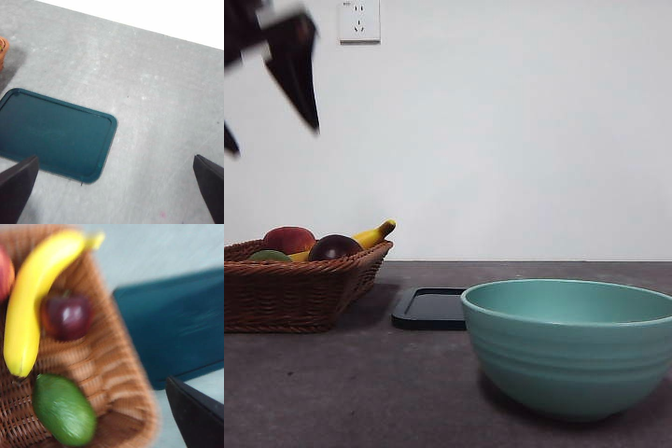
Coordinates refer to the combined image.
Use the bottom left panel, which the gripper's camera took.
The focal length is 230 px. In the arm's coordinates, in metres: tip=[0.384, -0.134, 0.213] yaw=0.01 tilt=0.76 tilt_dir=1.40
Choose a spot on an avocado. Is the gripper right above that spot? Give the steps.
Avocado: at (63, 409)
Where the gripper would land: (65, 402)
Error right in the picture ≈ -0.001 m
Error up in the picture ≈ -0.006 m
Picture right, in the arm's axes = (cos(yaw), sin(yaw)) = (cos(0.01), sin(0.01)) = (1.000, 0.010)
Picture up, in the arm's axes = (-sin(yaw), cos(yaw)) = (-0.010, 1.000)
Move = error right · picture right + error up · picture up = -0.001 · (1.000, 0.010) + (-0.006) · (-0.010, 1.000) = (-0.001, -0.006) m
New position = tip + move = (0.384, -0.134) + (-0.001, -0.006) = (0.383, -0.140) m
Length of the move = √((-0.001)² + (-0.006)²) = 0.006 m
Lined up (within 0.02 m)? 0.006 < 0.02, so yes
